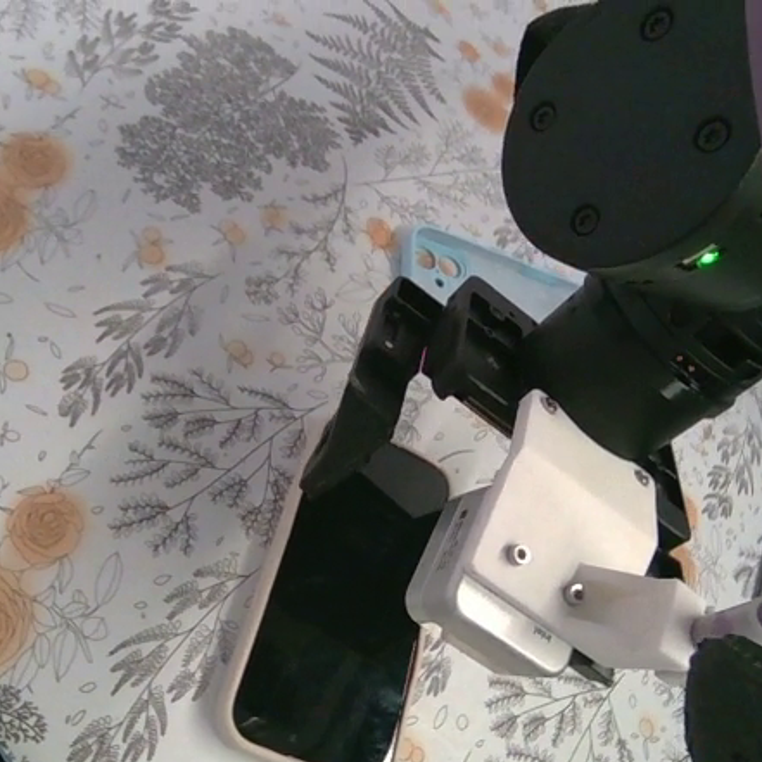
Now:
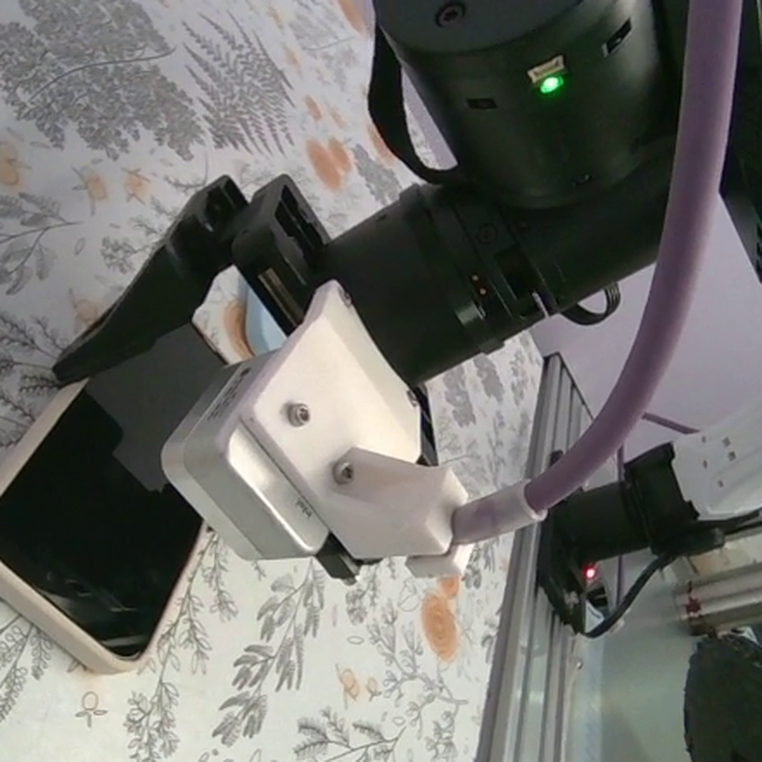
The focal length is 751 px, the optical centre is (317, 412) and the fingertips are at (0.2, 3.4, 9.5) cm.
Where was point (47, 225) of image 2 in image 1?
[193, 286]
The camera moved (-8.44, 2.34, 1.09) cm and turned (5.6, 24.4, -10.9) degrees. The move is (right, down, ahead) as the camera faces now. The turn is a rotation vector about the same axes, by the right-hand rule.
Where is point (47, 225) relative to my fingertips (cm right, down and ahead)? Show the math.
Match in image 1: (193, 286)
Lens distortion: small
Without the rotation = (193, 286) rotated by (-5.6, -24.4, 10.9) degrees = (-152, 287)
Disparity in x = -152 - 47 = -199 px
Pixels from centre = -152 - 317 = -469 px
Depth = (focal length × move right - pixels from centre × move ahead) / disparity = (751 × (-8.44) - (-469) × 1.09) / (-199) = (-6338.44 - (-511.21)) / (-199) = -5827.23 / (-199) = 29.3 cm
Right of the camera = (x - centre x) × depth / focal length = (47 - 317) × 29.3 / 751 = -10.5 cm
Down from the camera = (y - centre y) × depth / focal length = (225 - 412) × 29.3 / 751 = -7.3 cm
Offset = (right, down, depth) - fingertips = (-10.5, -7.3, 29.3) - (0.2, 3.4, 9.5) = (-10.7, -10.7, 19.8) cm
Is that point where the fingertips would close? no
